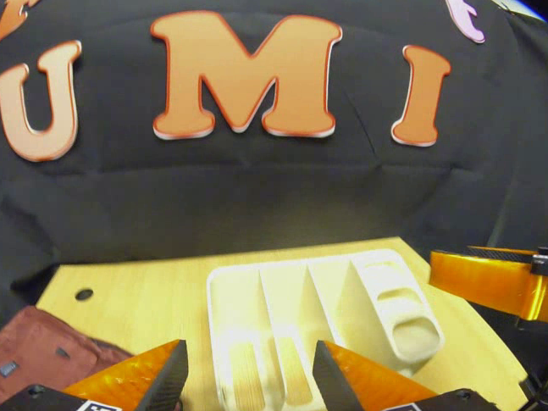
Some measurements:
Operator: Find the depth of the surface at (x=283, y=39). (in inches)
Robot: The surface at (x=283, y=39) has a depth from the camera of 17.6 inches.
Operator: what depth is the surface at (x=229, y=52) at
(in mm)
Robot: In camera coordinates, the surface at (x=229, y=52) has a depth of 448 millimeters.
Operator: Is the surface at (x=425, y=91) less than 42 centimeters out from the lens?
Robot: No.
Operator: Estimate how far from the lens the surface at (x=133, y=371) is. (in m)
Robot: The range from the camera to the surface at (x=133, y=371) is 0.088 meters.
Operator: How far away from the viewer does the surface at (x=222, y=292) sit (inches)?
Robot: Seen from the camera, the surface at (x=222, y=292) lies at a depth of 17.1 inches.
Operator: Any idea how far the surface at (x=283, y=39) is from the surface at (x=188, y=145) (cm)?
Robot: Going straight from the surface at (x=283, y=39) to the surface at (x=188, y=145) covers 32.0 centimeters.
